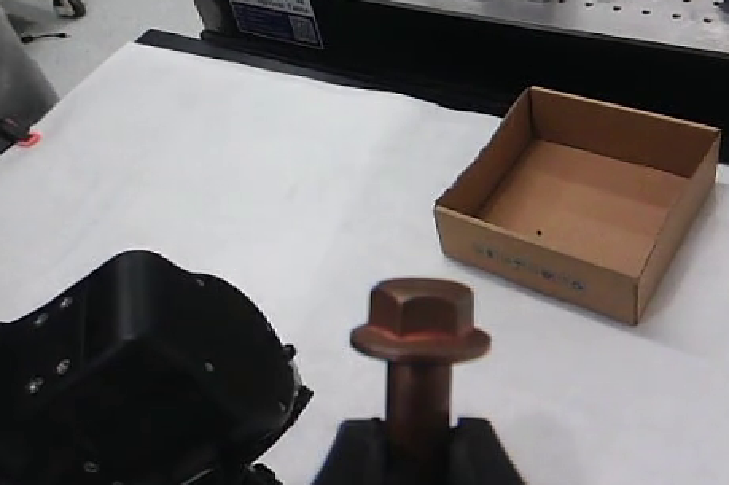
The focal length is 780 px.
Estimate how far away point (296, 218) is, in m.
0.63
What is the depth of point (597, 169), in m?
0.60
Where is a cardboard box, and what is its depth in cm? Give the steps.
Location: (584, 193)
Endpoints: (479, 156), (687, 231)
Size in pixels = sqrt((687 - 479)^2 + (231 - 156)^2) = 221 px
Real size: about 15.5 cm
Distance from the camera = focal length * real size / size in pixels = 780 * 15.5 / 221 = 54.7 cm
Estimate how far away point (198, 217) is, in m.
0.66
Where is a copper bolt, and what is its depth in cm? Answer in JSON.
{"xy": [422, 331], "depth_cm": 10.4}
